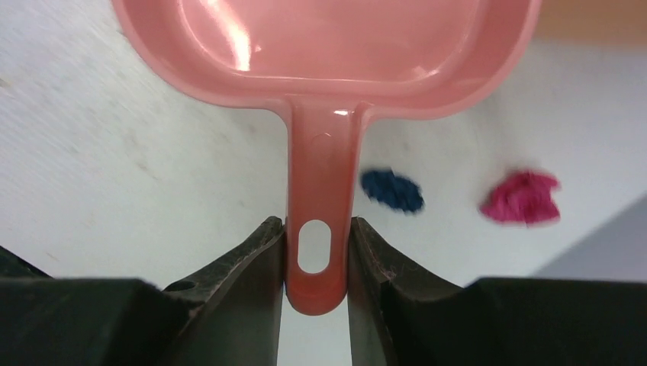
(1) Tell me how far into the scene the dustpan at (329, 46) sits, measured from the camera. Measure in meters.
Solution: 0.129 m
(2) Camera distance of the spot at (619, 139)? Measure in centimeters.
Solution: 30.9 cm
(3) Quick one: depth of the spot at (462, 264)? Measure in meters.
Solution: 0.332 m
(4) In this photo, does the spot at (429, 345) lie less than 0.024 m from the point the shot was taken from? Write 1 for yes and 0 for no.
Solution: 0
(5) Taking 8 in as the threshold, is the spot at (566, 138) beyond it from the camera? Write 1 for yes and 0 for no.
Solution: 1
